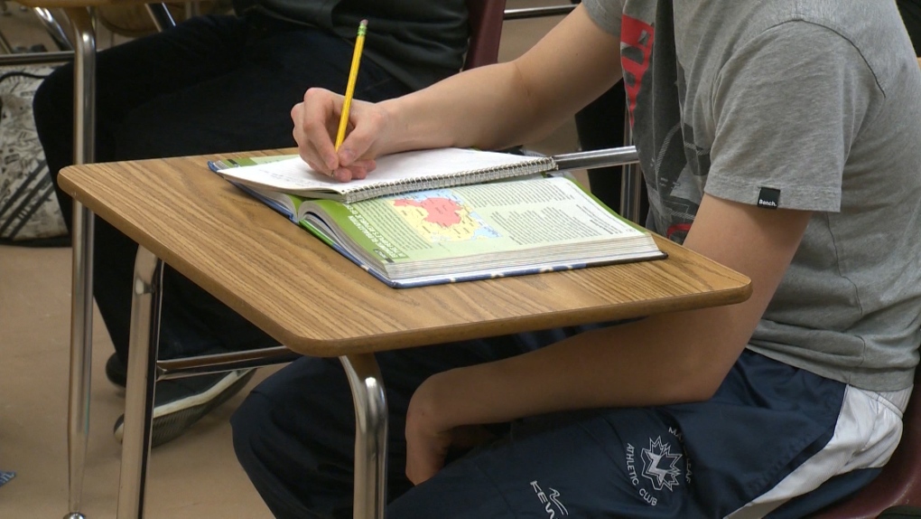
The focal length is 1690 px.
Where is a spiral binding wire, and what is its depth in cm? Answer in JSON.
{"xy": [451, 179], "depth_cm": 132.3}
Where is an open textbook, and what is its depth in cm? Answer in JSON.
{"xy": [468, 229], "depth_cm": 121.5}
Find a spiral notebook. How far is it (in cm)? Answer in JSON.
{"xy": [382, 175], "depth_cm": 134.2}
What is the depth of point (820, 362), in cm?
130.3
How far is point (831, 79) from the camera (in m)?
1.171
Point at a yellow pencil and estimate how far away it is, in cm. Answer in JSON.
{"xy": [351, 82], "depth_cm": 137.0}
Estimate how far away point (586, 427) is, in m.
1.273
